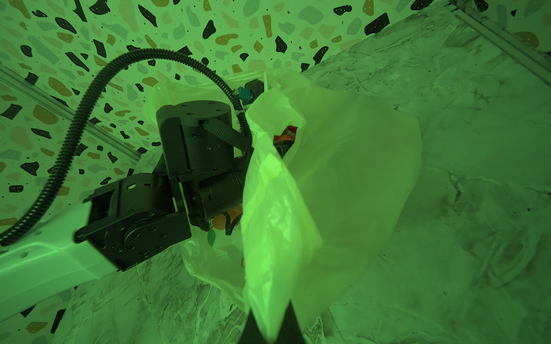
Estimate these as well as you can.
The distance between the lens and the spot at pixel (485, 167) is 250 millimetres.
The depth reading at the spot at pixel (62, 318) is 549 millimetres.
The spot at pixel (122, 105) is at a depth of 711 millimetres.
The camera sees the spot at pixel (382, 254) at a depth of 257 millimetres.
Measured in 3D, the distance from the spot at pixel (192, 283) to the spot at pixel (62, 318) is 500 millimetres.
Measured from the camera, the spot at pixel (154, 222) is 164 millimetres away.
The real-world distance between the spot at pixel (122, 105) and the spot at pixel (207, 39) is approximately 427 millimetres.
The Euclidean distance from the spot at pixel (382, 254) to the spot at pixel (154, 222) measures 272 millimetres.
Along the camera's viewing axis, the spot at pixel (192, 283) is 388 millimetres out.
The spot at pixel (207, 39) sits 539 millimetres from the camera.
